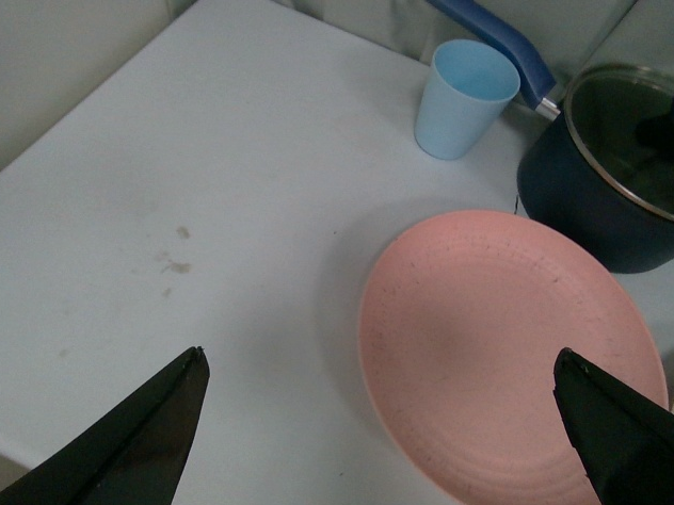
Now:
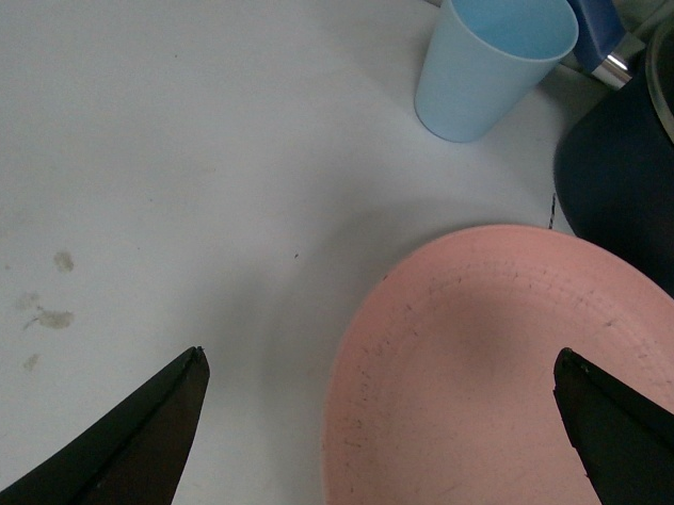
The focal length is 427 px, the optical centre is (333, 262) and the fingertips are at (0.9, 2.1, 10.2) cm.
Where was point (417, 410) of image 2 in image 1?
[420, 330]
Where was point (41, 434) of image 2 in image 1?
[175, 335]
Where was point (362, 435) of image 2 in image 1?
[383, 342]
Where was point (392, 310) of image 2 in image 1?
[401, 265]
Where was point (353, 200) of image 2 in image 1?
[374, 198]
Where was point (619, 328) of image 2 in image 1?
[562, 283]
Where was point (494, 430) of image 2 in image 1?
[472, 345]
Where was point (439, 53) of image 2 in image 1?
[429, 99]
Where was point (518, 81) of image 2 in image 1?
[483, 117]
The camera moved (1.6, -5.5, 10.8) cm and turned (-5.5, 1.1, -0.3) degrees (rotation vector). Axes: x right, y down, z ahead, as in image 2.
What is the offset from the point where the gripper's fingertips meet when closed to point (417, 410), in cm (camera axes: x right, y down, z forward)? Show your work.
Same point in image 1: (420, 330)
Lens distortion: small
Corrected for the turn = (420, 330) rotated by (5.5, -1.1, 0.3) degrees = (410, 289)
Shift in y = 289 - 410 = -121 px
Pixels from centre = 289 - 262 = 27 px
Depth = (focal length * move down - pixels from centre * move ahead) / shift = (427 * (-5.5) - 27 * 10.8) / (-121) = (-2348.5 - 291.6) / (-121) = -2640.1 / (-121) = 21.8 cm
Right of the camera = (x - centre x) * depth / focal length = (417 - 333) * 21.8 / 427 = 4.3 cm
Down from the camera = (y - centre y) * depth / focal length = (410 - 262) * 21.8 / 427 = 7.6 cm
Offset = (right, down, depth) - fingertips = (4.3, 7.6, 21.8) - (0.9, 2.1, 10.2) = (3.4, 5.5, 11.6) cm
Would closing now pinch that exact spot? no
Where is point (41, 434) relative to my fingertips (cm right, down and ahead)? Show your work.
Same point in image 1: (175, 335)
Lens distortion: small
Corrected for the turn = (175, 335) rotated by (5.5, -1.1, 0.3) degrees = (167, 293)
Shift in y = 293 - 434 = -141 px
Pixels from centre = 293 - 262 = 31 px
Depth = (focal length * move down - pixels from centre * move ahead) / shift = (427 * (-5.5) - 31 * 10.8) / (-141) = (-2348.5 - 334.8) / (-141) = -2683.3 / (-141) = 19.0 cm
Right of the camera ~ -13.2 cm
Down from the camera ~ 7.8 cm
Offset = (right, down, depth) - fingertips = (-13.2, 7.8, 19.0) - (0.9, 2.1, 10.2) = (-14.1, 5.7, 8.8) cm
Would closing now pinch that exact spot? no
